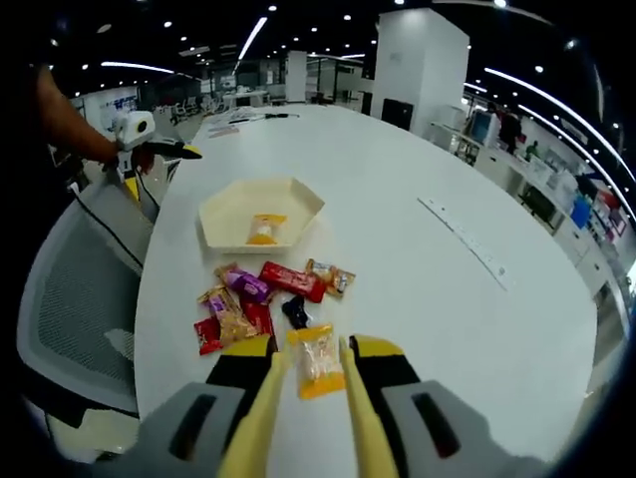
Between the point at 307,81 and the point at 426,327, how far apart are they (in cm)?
679.0

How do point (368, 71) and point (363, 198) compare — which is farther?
point (368, 71)

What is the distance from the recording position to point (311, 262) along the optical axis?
279 millimetres

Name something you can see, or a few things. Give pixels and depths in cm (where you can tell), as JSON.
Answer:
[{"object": "hexagonal tray", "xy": [260, 209]}, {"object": "white worktop", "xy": [418, 269], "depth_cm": 29.1}, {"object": "yellow-wrapped snack", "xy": [316, 361], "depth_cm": 17.8}]

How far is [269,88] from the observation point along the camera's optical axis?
15.846ft

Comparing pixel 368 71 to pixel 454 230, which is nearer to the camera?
pixel 454 230

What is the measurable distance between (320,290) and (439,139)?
3.348 metres

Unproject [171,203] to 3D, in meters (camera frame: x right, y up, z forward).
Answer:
(-0.332, 0.084, 0.389)

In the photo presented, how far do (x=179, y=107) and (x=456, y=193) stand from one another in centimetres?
742.5

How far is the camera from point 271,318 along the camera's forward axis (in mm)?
224

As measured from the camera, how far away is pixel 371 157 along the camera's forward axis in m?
0.631

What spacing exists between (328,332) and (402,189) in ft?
1.329

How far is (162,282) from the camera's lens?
9.47 inches

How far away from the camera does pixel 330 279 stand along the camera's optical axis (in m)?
0.261

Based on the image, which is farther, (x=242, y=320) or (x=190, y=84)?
(x=190, y=84)

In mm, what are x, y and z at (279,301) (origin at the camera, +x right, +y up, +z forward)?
(-46, -75, 241)

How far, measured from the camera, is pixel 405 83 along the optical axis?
2131 mm

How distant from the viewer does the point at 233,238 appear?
1.020ft
